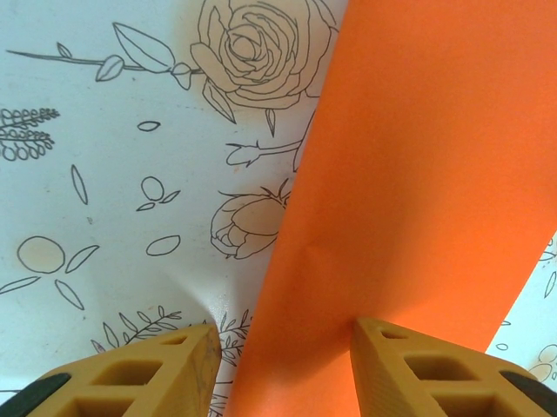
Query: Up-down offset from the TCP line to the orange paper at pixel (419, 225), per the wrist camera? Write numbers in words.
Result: One inch up
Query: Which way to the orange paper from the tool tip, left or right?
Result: Right
